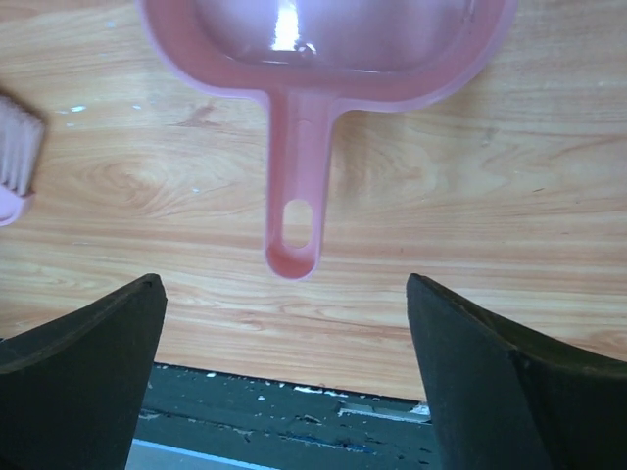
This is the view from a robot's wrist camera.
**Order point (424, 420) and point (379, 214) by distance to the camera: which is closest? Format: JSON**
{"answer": "point (379, 214)"}

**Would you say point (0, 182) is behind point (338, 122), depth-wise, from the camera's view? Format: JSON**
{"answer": true}

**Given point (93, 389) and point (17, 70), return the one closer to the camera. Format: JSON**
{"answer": "point (93, 389)"}

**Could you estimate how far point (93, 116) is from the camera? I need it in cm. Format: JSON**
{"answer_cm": 22.6}

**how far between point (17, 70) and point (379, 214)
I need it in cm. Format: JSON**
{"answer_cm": 21.4}

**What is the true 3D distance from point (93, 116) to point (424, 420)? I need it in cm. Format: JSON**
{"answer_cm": 29.4}

